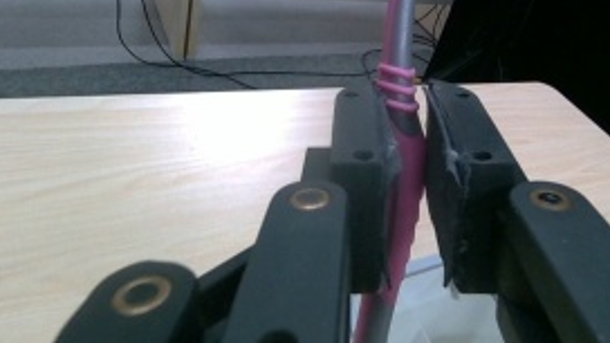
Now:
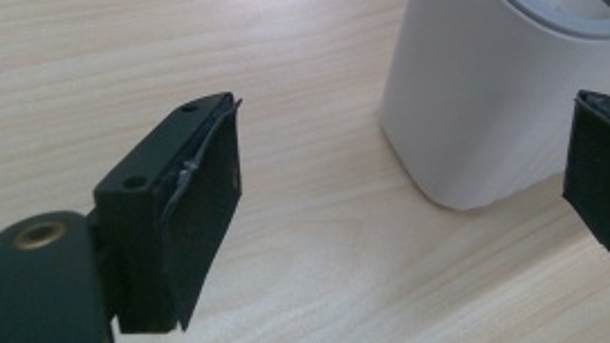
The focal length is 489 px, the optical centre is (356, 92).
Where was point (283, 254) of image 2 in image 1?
out of view
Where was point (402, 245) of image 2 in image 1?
out of view
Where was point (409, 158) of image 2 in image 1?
out of view
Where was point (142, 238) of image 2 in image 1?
on the gripper
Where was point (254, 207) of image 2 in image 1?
out of view
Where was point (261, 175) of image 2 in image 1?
out of view
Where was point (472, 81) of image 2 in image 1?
out of view
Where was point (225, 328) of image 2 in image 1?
out of view
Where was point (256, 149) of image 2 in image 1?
out of view
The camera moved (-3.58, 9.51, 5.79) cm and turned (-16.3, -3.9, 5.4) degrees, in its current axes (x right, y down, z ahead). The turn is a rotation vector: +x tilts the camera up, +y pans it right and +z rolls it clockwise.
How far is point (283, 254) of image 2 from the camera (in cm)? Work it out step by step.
In image 1: out of view, so can't triangulate
Estimated depth ≈ 18.8 cm
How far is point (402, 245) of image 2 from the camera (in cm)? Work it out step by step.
In image 1: out of view, so can't triangulate
Estimated depth ≈ 19.8 cm
